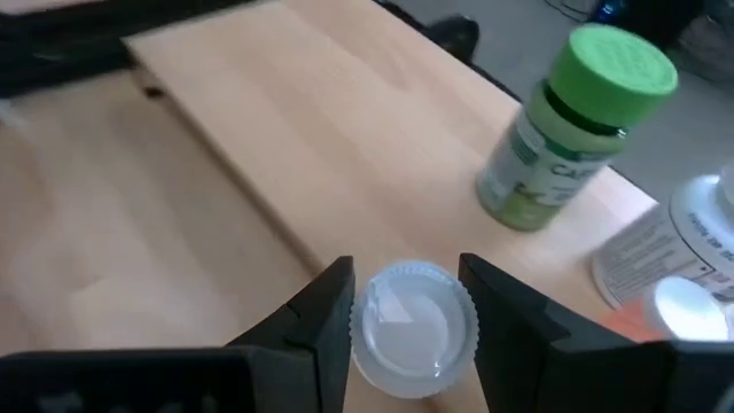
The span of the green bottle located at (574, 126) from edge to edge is 4.3 centimetres.
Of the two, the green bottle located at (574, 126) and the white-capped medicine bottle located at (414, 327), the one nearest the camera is the white-capped medicine bottle.
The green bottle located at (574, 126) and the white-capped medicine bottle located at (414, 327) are 11.1 centimetres apart.
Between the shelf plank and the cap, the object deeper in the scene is the shelf plank.
